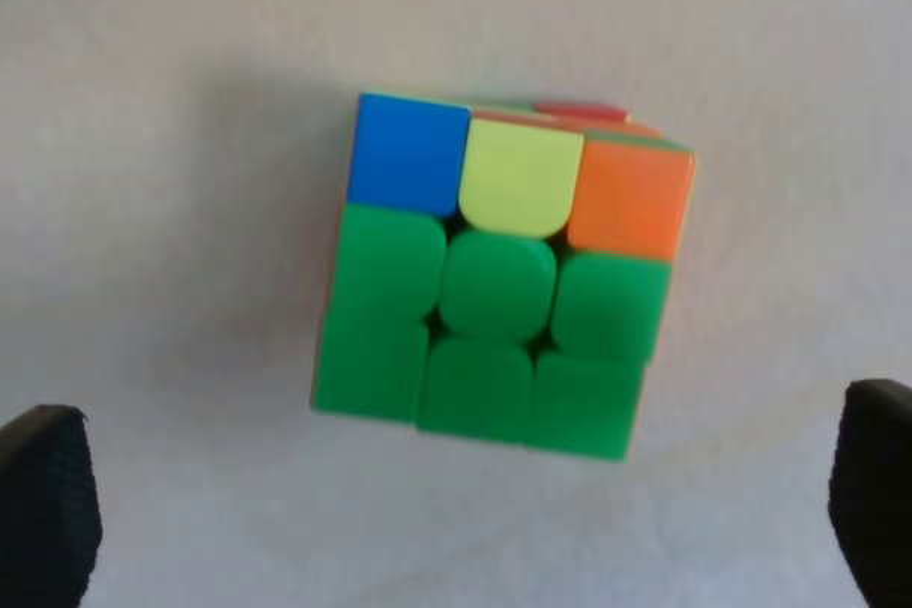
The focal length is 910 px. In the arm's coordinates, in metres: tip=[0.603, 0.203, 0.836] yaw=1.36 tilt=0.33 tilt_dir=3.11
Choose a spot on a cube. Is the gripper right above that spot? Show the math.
Cube: pixel (499, 284)
Going straight down, the gripper lands at: (467, 417)
Offset right in the picture ~ 0.006 m
Offset up in the picture ~ 0.021 m
Picture right, in the arm's axes = (cos(yaw), sin(yaw)) = (cos(1.36), sin(1.36)) = (0.209, 0.978)
Picture up, in the arm's axes = (-sin(yaw), cos(yaw)) = (-0.978, 0.209)
Move = offset right * picture right + offset up * picture up = 0.006 * (0.209, 0.978) + 0.021 * (-0.978, 0.209) = (-0.019, 0.010) m
Goal = tip + move = (0.603, 0.203) + (-0.019, 0.010) = (0.584, 0.213) m
Distance to move = sqrt((-0.019)**2 + 0.010**2) = 0.021 m
Lined up (within 0.02 m)? 0.021 >= 0.02, so no
